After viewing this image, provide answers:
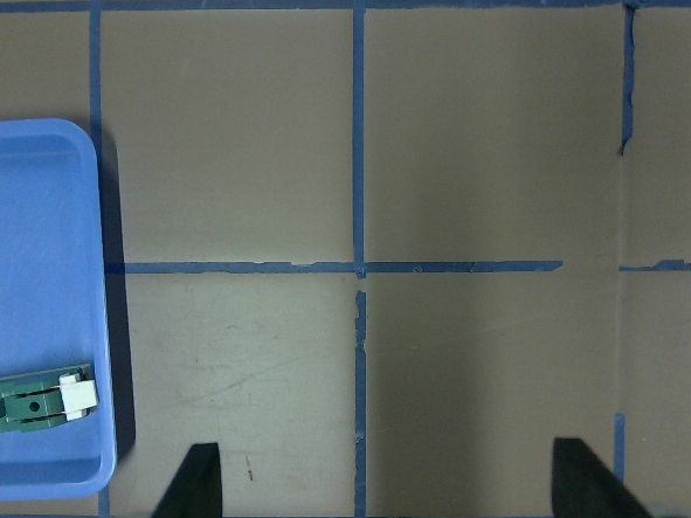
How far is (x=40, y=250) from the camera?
1.632ft

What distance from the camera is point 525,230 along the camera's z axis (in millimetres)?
497

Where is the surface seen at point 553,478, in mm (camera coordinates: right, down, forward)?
(56, 59, 146)

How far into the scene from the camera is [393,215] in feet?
1.630

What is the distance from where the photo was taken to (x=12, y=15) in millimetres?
489

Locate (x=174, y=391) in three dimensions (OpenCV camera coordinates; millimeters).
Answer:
(-160, 124, 506)

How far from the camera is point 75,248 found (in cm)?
49.7

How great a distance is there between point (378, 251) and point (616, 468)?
0.302m

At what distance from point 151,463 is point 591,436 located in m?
0.413

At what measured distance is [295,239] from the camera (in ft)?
1.634

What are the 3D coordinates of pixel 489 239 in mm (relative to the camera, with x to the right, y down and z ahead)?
(132, -18, 498)

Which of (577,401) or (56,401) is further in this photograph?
(577,401)

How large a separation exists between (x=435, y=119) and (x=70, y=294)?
1.222 feet

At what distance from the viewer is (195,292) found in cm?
50.1

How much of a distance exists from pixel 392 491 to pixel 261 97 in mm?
385

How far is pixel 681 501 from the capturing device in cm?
51.0

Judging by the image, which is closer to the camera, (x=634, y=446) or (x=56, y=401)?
(x=56, y=401)

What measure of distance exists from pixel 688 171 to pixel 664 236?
63 millimetres

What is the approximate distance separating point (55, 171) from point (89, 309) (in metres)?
0.131

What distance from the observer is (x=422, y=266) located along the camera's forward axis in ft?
1.636
